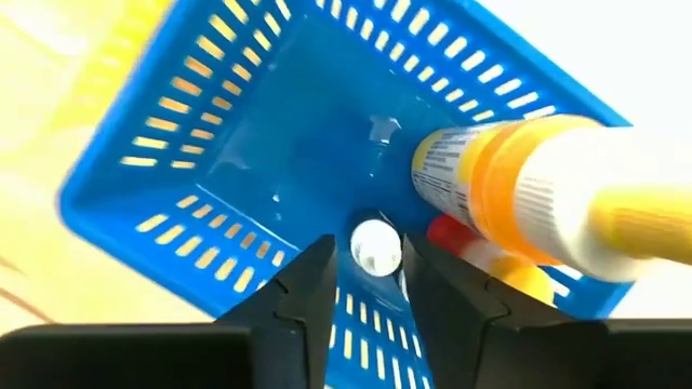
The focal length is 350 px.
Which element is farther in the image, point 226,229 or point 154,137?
point 226,229

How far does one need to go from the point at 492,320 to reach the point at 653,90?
164 millimetres

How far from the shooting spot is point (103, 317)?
159 millimetres

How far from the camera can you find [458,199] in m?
0.10

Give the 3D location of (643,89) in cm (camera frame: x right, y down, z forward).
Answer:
(13.4, -4.6, 15.6)

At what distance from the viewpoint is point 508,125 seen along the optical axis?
92 millimetres

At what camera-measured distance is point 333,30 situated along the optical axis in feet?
0.48

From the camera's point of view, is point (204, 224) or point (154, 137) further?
point (204, 224)

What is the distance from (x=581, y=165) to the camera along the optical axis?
0.209 feet

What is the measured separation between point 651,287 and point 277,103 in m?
0.20

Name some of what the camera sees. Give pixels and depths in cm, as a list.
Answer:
- yellow-and-white bottle [508,200]: 7.8 cm
- small white ball [375,247]: 11.9 cm

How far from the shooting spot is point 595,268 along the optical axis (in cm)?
6.4

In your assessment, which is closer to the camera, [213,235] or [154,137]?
[154,137]

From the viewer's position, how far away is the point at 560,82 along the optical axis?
0.10 meters

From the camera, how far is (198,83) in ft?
0.37

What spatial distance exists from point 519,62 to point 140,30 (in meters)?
0.14

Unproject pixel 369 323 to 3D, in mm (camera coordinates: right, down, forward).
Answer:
(11, 55, 148)
